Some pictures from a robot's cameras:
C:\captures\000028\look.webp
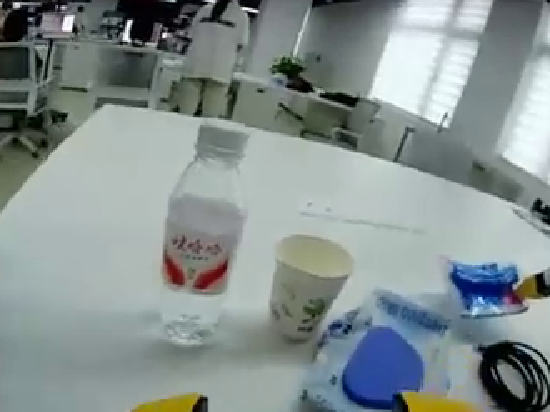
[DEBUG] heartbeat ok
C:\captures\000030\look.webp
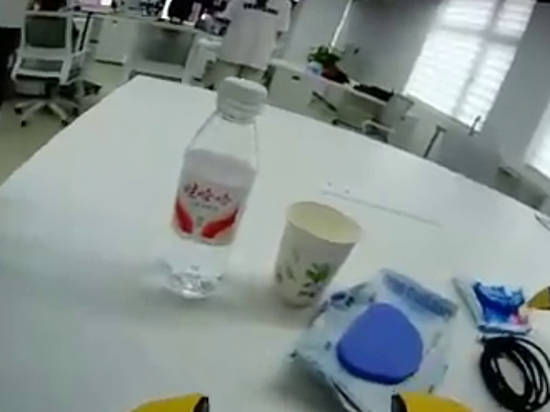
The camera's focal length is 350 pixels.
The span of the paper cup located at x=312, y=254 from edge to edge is 55 millimeters.
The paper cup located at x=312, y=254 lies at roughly 294 millimeters from the camera.
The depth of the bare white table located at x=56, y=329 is 206 millimeters.
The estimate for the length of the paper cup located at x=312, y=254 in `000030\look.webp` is 97 millimeters.
